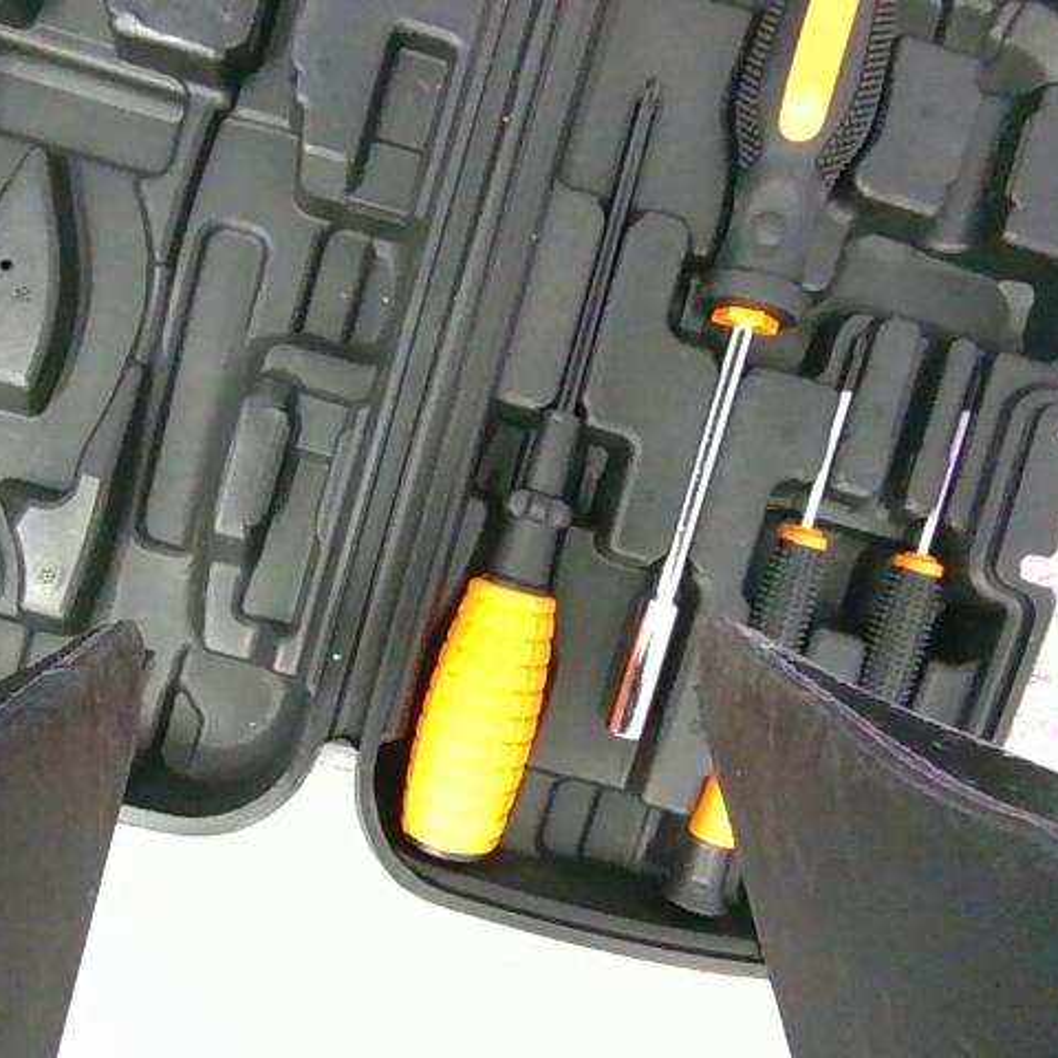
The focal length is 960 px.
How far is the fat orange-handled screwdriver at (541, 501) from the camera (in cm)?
22.1
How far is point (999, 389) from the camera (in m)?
0.224
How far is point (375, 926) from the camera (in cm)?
25.0
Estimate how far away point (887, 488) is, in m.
0.230
